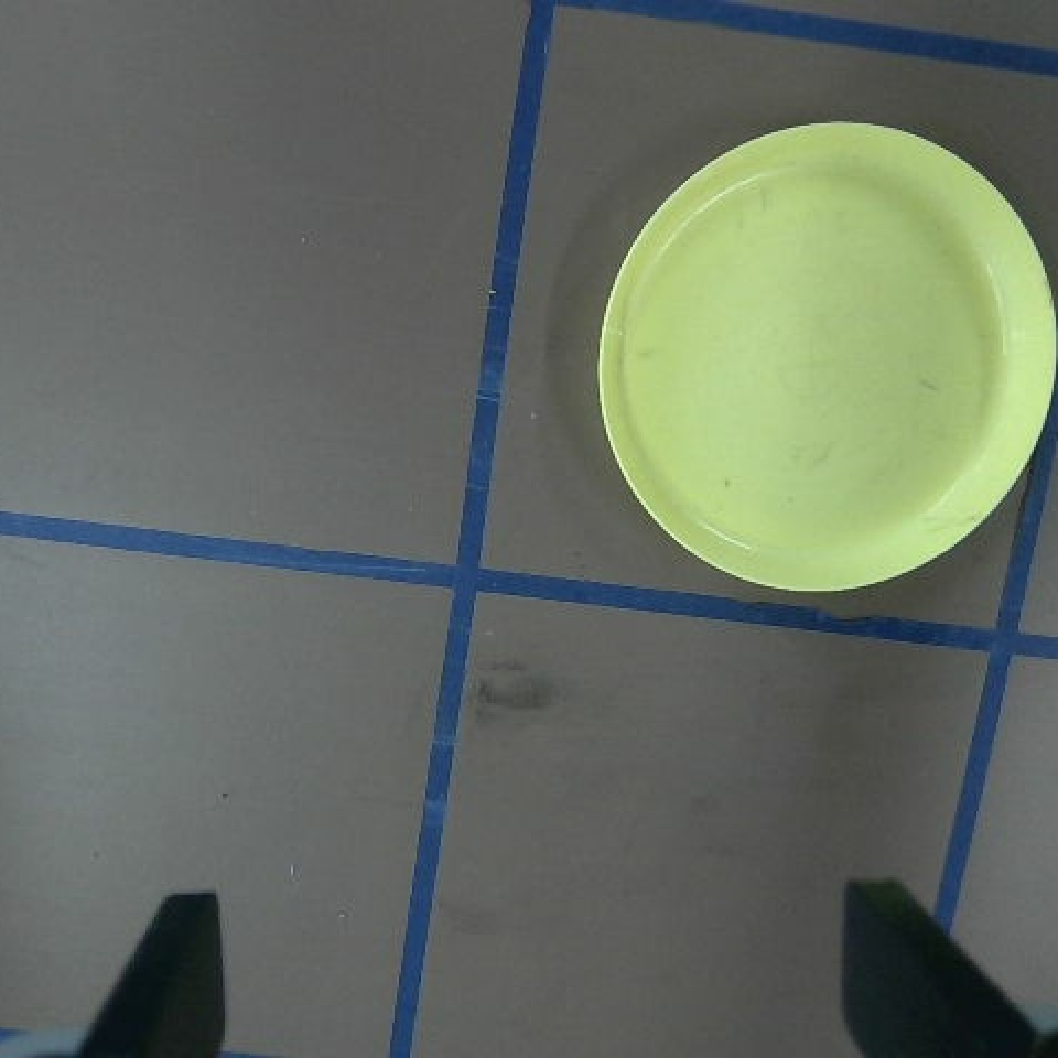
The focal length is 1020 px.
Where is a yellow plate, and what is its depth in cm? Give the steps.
Location: (827, 342)
Endpoints: (827, 124), (827, 587)
Span in pixels = 587 - 124 = 463 px
Actual span ~ 18.8 cm
Depth = focal length * actual span / span in pixels = 1020 * 18.8 / 463 = 41.4 cm
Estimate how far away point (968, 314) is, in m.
0.423
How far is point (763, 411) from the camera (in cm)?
42.9
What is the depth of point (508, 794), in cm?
45.9
